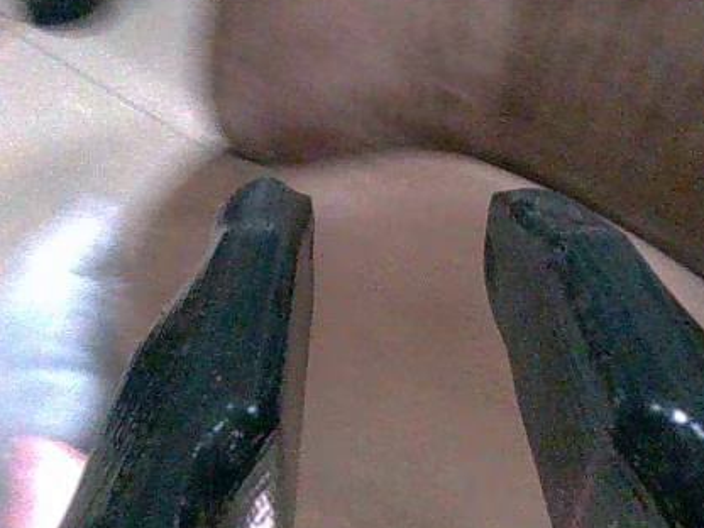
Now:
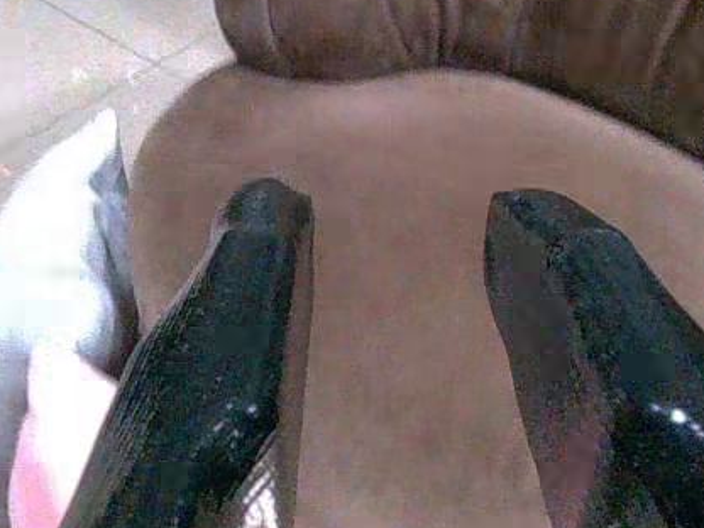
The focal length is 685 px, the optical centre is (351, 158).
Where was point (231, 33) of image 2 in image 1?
[222, 112]
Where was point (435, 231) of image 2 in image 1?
[398, 317]
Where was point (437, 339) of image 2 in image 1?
[395, 423]
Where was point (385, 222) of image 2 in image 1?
[352, 309]
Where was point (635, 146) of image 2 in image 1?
hidden
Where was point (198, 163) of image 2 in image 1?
[185, 246]
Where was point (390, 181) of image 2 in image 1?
[359, 268]
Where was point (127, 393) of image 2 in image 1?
on the gripper
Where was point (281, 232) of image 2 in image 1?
on the gripper
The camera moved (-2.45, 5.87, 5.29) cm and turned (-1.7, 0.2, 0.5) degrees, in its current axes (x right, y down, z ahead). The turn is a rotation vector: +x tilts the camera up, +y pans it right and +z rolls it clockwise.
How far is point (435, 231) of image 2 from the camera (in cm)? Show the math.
Match in image 1: (398, 317)
Lens distortion: small
With the camera's turn undone = (398, 317) rotated by (1.7, -0.2, -0.5) degrees = (397, 295)
Disparity in y = 295 - 231 = 64 px
Pixels from centre = 295 - 158 = 137 px
Depth = (focal length · move down - pixels from centre · move ahead) / disparity = (685 · 5.87 - 137 · 5.29) / 64 = (4020.95 - 724.73) / 64 = 3296.22 / 64 = 51.5 cm
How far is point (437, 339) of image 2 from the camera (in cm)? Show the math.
Match in image 1: (395, 423)
Lens distortion: small
With the camera's turn undone = (395, 423) rotated by (1.7, -0.2, -0.5) degrees = (394, 399)
Disparity in y = 399 - 339 = 60 px
Pixels from centre = 399 - 158 = 241 px
Depth = (focal length · move down - pixels from centre · move ahead) / disparity = (685 · 5.87 - 241 · 5.29) / 60 = (4020.95 - 1274.89) / 60 = 2746.06 / 60 = 45.8 cm
